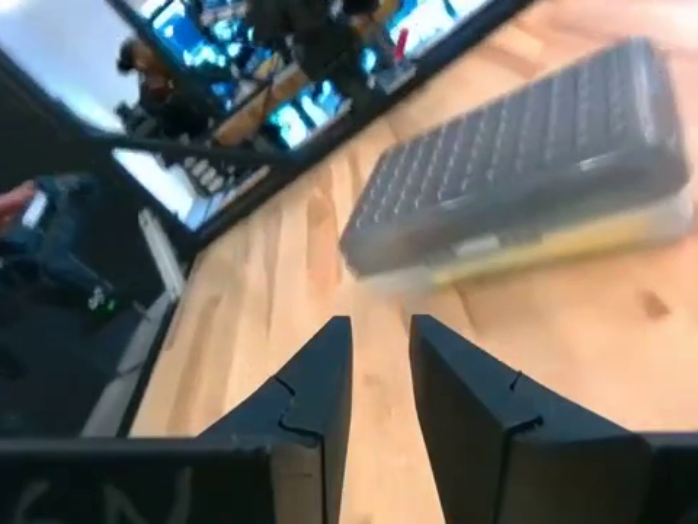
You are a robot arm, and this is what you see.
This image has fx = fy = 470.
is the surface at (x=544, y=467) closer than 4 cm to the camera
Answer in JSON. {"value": false}
